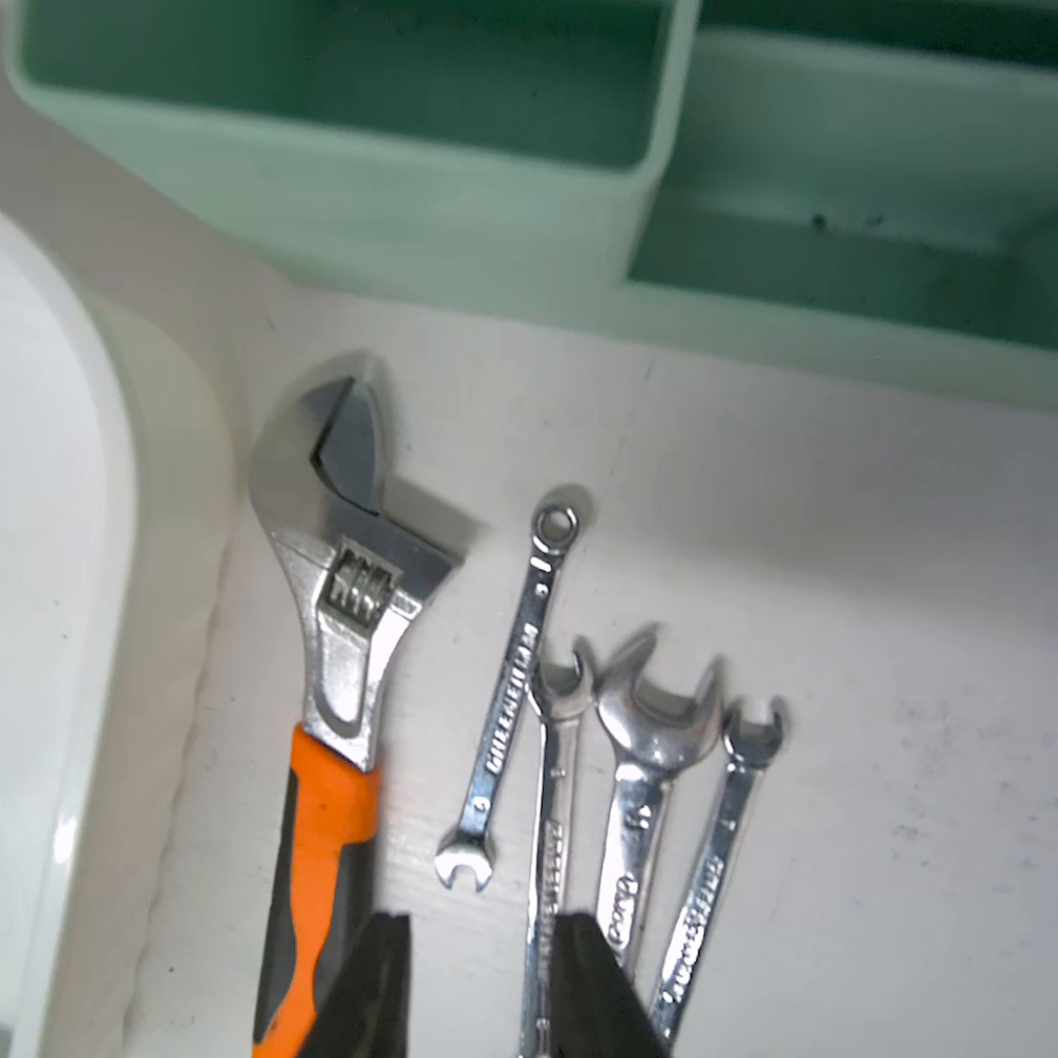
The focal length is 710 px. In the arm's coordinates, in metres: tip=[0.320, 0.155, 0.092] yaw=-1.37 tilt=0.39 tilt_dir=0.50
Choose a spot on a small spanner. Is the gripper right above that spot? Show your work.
Small spanner: at (749, 739)
Spot straight below the gripper: (500, 736)
Gap right in the picture ≈ 0.061 m
Gap up in the picture ≈ 0.002 m
Picture right, in the arm's axes = (cos(yaw), sin(yaw)) = (cos(-1.37), sin(-1.37)) = (0.199, -0.980)
Picture up, in the arm's axes = (-sin(yaw), cos(yaw)) = (0.980, 0.199)
Move = gap right × picture right + gap up × picture up = 0.061 × (0.199, -0.980) + 0.002 × (0.980, 0.199) = (0.014, -0.059) m
New position = tip + move = (0.320, 0.155) + (0.014, -0.059) = (0.334, 0.096) m
Length of the move = √(0.014² + (-0.059)²) = 0.061 m
Lined up (within 0.02 m)? 0.061 ≥ 0.02, so no
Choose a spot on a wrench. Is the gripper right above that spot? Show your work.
Wrench: at (554, 524)
Spot straight below the gripper: (500, 736)
Gap right in the picture ≈ 0.013 m
Gap up in the picture ≈ 0.049 m
Picture right, in the arm's axes = (cos(yaw), sin(yaw)) = (cos(-1.37), sin(-1.37)) = (0.199, -0.980)
Picture up, in the arm's axes = (-sin(yaw), cos(yaw)) = (0.980, 0.199)
Move = gap right × picture right + gap up × picture up = 0.013 × (0.199, -0.980) + 0.049 × (0.980, 0.199) = (0.051, -0.003) m
New position = tip + move = (0.320, 0.155) + (0.051, -0.003) = (0.371, 0.152) m
Length of the move = √(0.051² + (-0.003)²) = 0.051 m
Lined up (within 0.02 m)? 0.051 ≥ 0.02, so no
